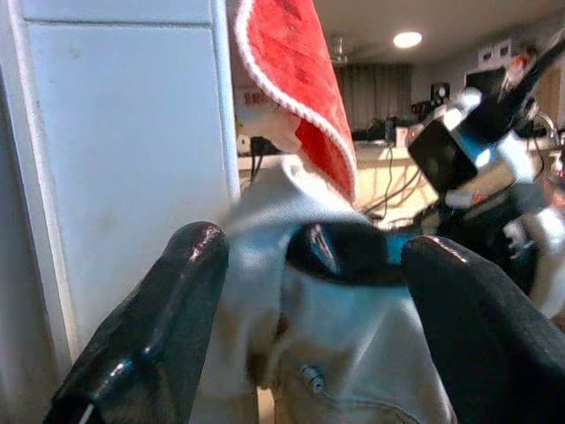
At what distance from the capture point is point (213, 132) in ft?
0.92

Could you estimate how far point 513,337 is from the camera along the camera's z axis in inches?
2.38

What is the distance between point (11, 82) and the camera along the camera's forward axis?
0.775ft

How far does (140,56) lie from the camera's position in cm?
25.7

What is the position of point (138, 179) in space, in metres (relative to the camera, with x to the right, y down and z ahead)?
(-0.111, -0.026, 0.269)

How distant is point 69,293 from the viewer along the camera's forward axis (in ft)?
0.87

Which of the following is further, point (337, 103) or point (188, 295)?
point (337, 103)

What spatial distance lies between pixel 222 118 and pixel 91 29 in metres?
0.11

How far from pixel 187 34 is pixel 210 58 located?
23mm

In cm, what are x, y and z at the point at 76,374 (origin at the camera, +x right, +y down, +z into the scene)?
(-3.3, 2.5, 5.7)

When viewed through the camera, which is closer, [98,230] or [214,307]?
[214,307]

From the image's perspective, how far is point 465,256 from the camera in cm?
8.3

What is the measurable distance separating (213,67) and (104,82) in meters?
0.08

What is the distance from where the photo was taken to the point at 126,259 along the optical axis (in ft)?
0.91

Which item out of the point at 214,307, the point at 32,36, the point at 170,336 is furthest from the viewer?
the point at 32,36

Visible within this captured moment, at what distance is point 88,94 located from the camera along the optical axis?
0.25 metres

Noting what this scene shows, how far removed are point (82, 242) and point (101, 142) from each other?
0.07 metres
